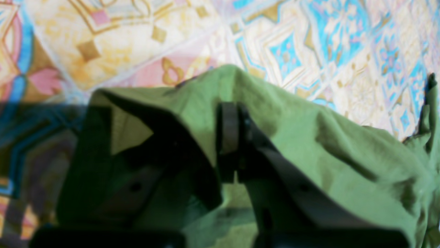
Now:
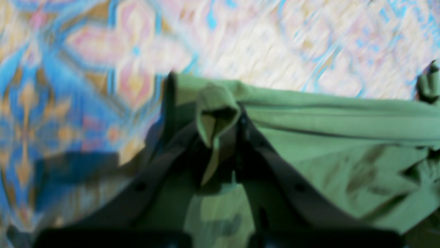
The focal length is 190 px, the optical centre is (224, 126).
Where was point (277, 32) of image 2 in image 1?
hidden
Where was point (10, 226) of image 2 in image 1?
out of view
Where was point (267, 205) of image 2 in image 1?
on the gripper
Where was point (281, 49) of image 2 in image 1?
hidden
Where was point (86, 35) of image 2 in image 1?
out of view
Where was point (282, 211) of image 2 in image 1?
on the gripper
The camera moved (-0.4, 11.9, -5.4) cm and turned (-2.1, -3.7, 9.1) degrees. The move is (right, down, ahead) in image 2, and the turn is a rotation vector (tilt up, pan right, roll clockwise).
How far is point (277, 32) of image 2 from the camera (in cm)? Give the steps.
Same point in image 1: hidden, so can't triangulate
Estimated depth ≈ 20.3 cm
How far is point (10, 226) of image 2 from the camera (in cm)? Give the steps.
Same point in image 1: out of view, so can't triangulate
Estimated depth ≈ 11.2 cm
